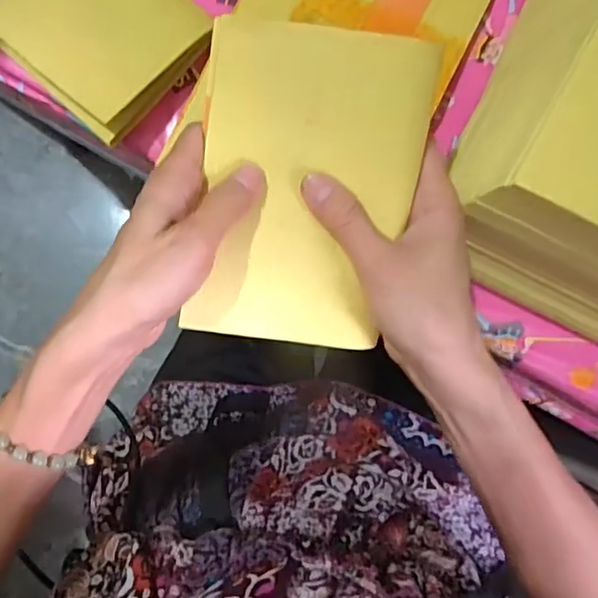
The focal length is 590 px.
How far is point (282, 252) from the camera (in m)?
0.30
